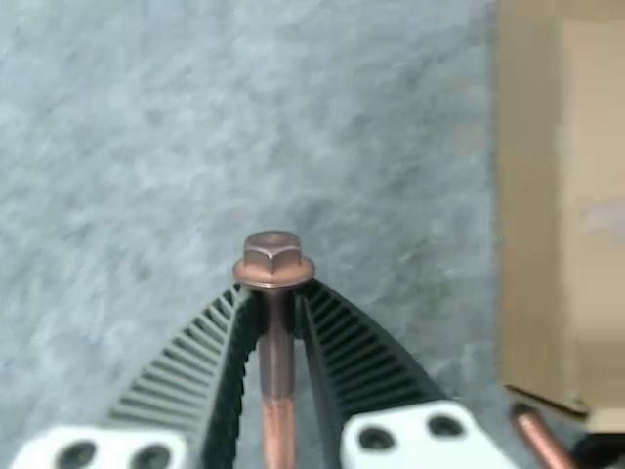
- I'd like the distance from the camera to pixel [409, 226].
- 158 millimeters
- Which is further off, pixel [480, 34] or the copper bolt seen at [274, 262]?
- pixel [480, 34]
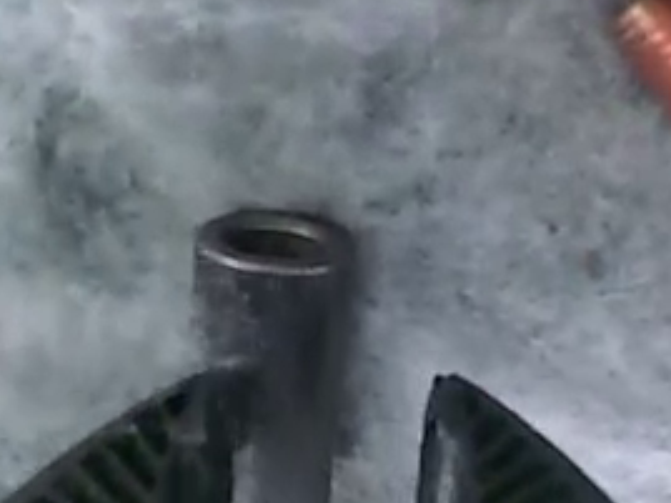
- I'd like the distance from the camera to pixel [66, 6].
- 139 millimeters
- Which is further off, pixel [369, 271] or the black sleeve seen at [271, 356]?
- pixel [369, 271]
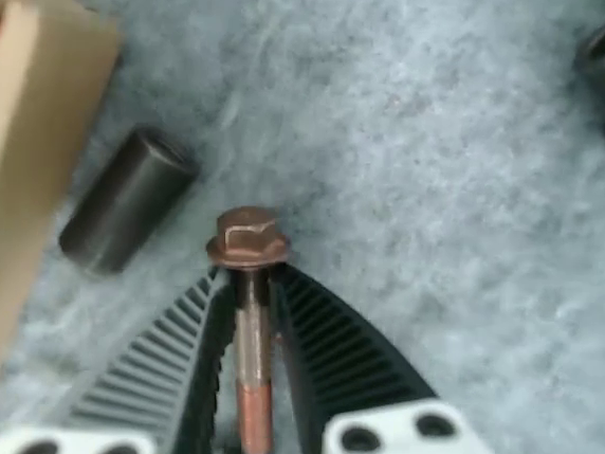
- I'd like the distance from the camera to pixel [468, 396].
- 147 millimeters
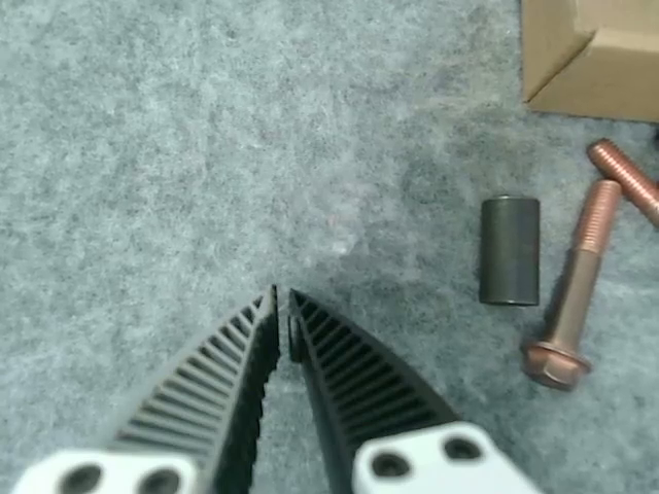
- I'd like the distance from the camera to pixel [596, 444].
- 138 millimeters
